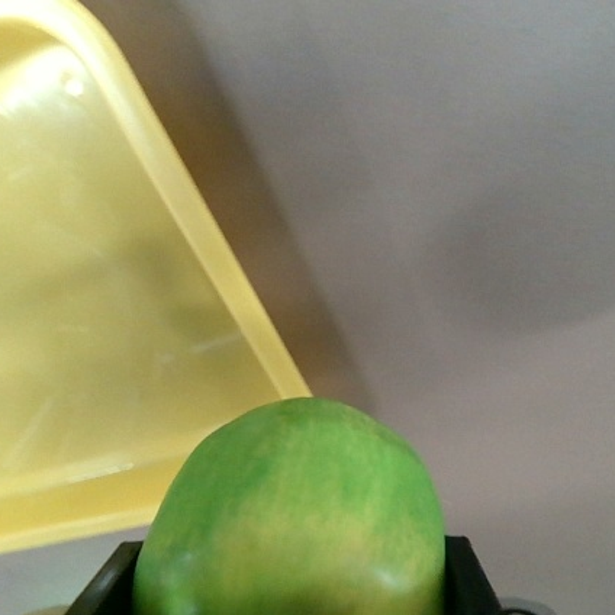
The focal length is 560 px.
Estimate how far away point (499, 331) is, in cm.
27.8
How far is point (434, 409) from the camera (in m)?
0.315
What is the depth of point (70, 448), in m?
0.359
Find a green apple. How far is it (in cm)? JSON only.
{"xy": [293, 550], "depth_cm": 11.4}
